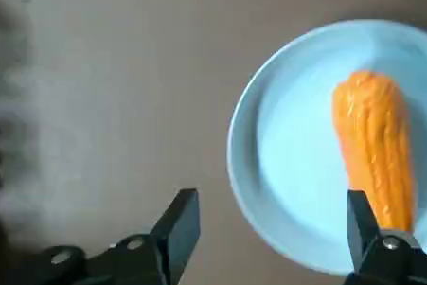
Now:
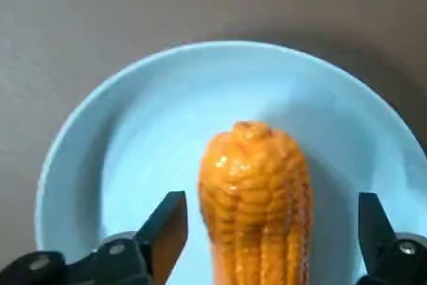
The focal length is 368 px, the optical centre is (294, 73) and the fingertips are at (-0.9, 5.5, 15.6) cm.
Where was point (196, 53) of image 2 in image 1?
[316, 36]
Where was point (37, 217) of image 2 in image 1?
[228, 152]
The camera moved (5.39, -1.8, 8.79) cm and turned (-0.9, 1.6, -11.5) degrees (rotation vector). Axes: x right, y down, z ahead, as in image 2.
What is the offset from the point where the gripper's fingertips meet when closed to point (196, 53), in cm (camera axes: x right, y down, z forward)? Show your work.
In image 1: (316, 36)
Lens distortion: small
With the camera's turn undone = (316, 36) rotated by (0.9, -1.6, 11.5) degrees = (313, 34)
Disparity in x = 313 - 196 = 117 px
Pixels from centre = 313 - 294 = 19 px
Depth = (focal length * move right - pixels from centre * move ahead) / disparity = (368 * 5.39 - 19 * 8.79) / 117 = (1983.52 - 167.01) / 117 = 1816.51 / 117 = 15.5 cm
Right of the camera = (x - centre x) * depth / focal length = (196 - 294) * 15.5 / 368 = -4.1 cm
Down from the camera = (y - centre y) * depth / focal length = (53 - 73) * 15.5 / 368 = -0.8 cm
From the fingertips = (right, down, depth) - fingertips = (-4.1, -0.8, 15.5) - (-0.9, 5.5, 15.6) = (-3.2, -6.3, -0.1) cm
Between the fingers? no
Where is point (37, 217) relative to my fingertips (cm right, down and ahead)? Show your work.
In image 1: (228, 152)
Lens distortion: small
With the camera's turn undone = (228, 152) rotated by (0.9, -1.6, 11.5) degrees = (204, 131)
Disparity in x = 204 - 37 = 167 px
Pixels from centre = 204 - 294 = -90 px
Depth = (focal length * move right - pixels from centre * move ahead) / disparity = (368 * 5.39 - (-90) * 8.79) / 167 = (1983.52 - (-791.1)) / 167 = 2774.62 / 167 = 16.6 cm
Right of the camera = (x - centre x) * depth / focal length = (37 - 294) * 16.6 / 368 = -11.6 cm
Down from the camera = (y - centre y) * depth / focal length = (217 - 73) * 16.6 / 368 = 6.5 cm
From the fingertips = (right, down, depth) - fingertips = (-11.6, 6.5, 16.6) - (-0.9, 5.5, 15.6) = (-10.7, 1.0, 1.0) cm
Between the fingers? no
